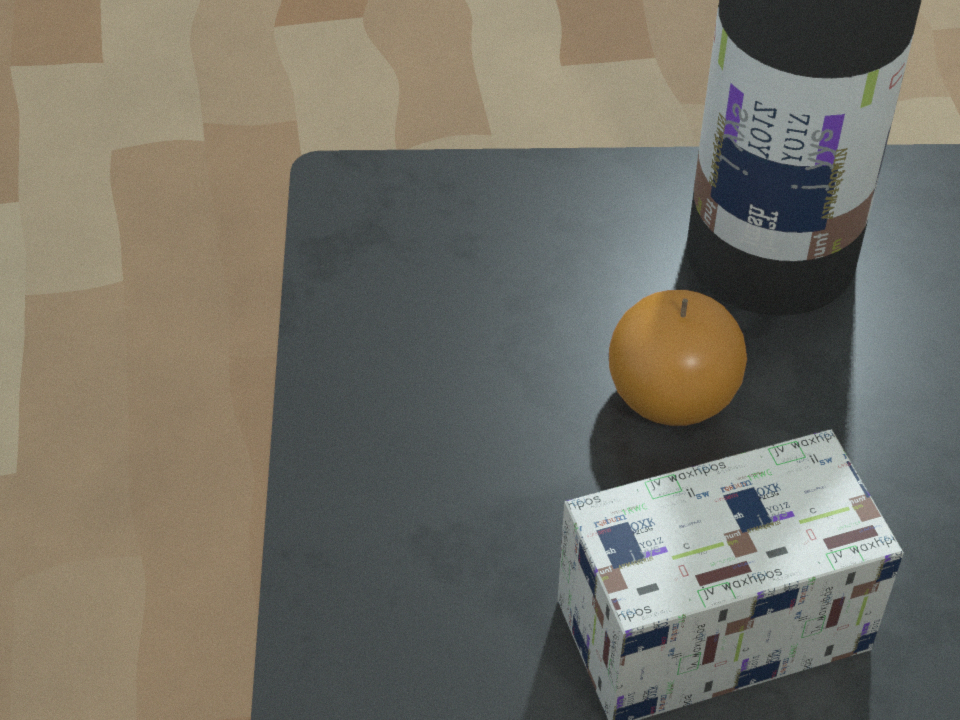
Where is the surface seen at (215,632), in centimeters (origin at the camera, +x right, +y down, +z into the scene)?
(-11.5, 11.8, 76.4)

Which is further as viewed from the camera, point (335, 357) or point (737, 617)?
point (335, 357)

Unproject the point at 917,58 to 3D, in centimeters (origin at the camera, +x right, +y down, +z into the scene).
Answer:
(25.2, -17.4, 101.3)

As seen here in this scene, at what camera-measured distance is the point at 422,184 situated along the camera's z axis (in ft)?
3.097

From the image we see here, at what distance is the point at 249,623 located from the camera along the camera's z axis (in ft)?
2.517

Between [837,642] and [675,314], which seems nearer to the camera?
[837,642]

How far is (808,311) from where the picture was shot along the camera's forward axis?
88.5cm

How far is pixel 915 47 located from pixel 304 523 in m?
0.473

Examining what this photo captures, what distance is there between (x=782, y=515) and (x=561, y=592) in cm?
10.8

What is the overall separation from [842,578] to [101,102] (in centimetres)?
51.2

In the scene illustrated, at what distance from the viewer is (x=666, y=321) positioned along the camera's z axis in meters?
0.803

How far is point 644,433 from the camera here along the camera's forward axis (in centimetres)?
83.5

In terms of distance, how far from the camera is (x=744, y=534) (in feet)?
2.317

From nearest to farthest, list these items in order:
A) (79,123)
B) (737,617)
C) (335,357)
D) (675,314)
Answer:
(737,617)
(675,314)
(335,357)
(79,123)

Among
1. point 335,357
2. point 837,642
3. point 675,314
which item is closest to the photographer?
point 837,642

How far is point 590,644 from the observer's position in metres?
0.734

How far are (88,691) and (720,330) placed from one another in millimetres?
321

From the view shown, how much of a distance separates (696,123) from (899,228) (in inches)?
5.09

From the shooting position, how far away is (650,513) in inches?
28.06

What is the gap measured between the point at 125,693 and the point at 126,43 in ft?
1.406

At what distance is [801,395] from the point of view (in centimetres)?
85.1

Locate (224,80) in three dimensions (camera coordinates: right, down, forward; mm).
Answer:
(-145, -159, 999)

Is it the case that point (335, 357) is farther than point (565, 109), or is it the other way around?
point (565, 109)
